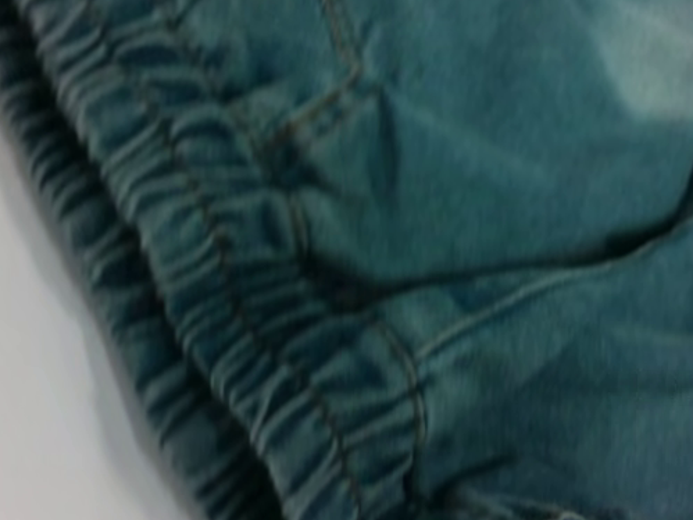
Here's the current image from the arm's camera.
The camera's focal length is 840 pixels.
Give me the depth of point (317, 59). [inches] 10.0 in
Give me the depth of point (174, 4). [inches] 9.1 in
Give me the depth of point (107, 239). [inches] 8.1 in
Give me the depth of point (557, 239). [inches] 10.6 in
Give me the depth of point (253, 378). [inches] 8.2 in
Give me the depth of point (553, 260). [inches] 10.6 in
